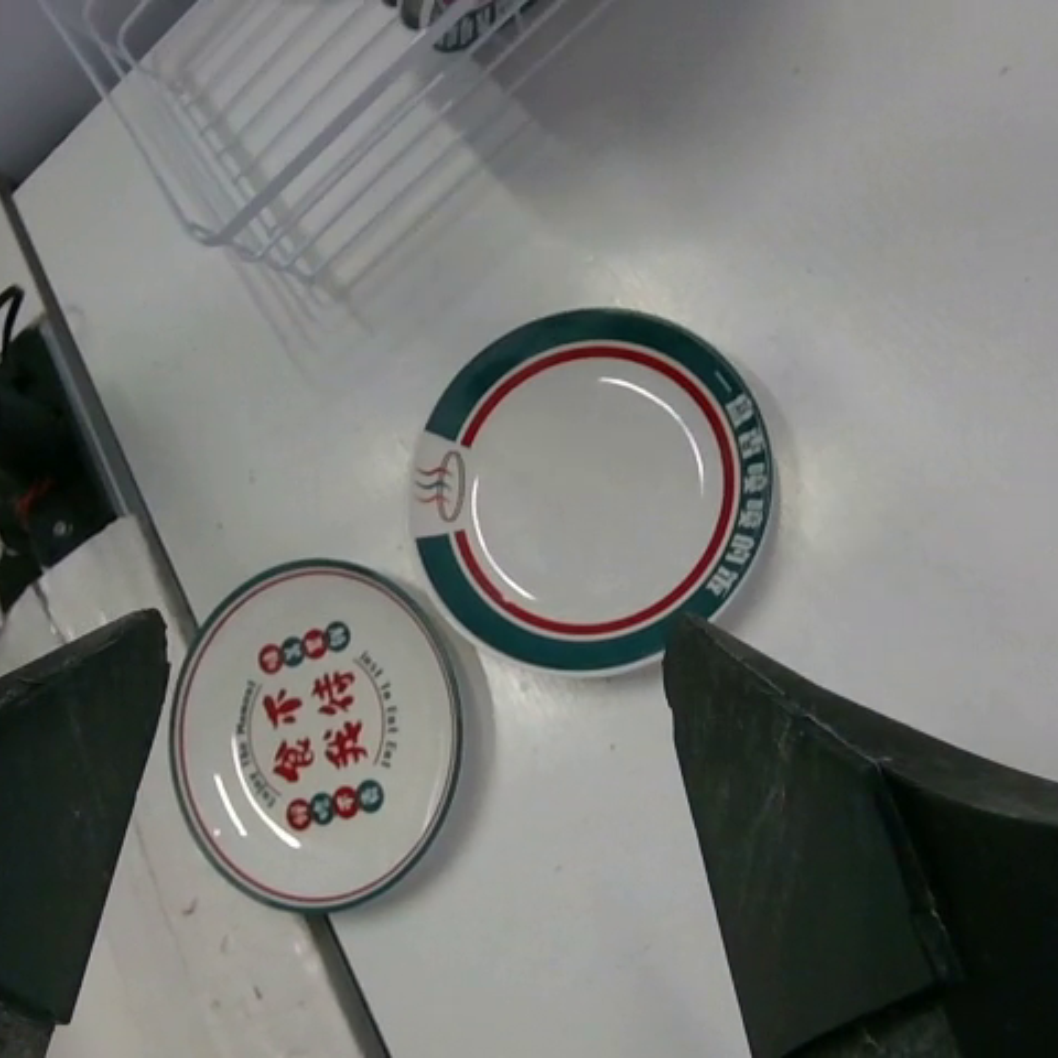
Left/right direction to push the rack at pixel <265, 122> to the plate at pixel <594, 468>: right.
The vertical direction in the picture that takes the plate at pixel <594, 468> to the rack at pixel <265, 122> is up.
